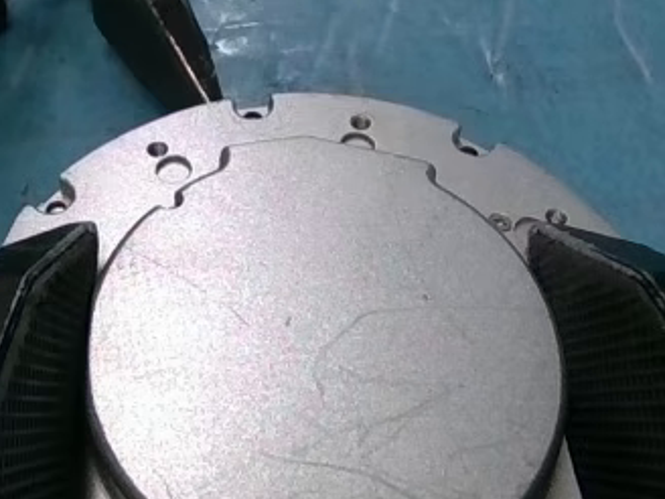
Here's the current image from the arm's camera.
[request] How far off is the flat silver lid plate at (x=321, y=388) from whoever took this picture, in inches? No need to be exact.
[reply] 3 in
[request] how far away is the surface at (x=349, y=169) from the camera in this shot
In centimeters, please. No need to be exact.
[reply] 10 cm
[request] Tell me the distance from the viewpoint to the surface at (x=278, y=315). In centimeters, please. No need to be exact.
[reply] 9 cm
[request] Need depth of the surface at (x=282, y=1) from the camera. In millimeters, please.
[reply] 207 mm
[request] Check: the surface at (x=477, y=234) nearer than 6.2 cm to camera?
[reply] no
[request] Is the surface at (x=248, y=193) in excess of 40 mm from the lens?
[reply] yes
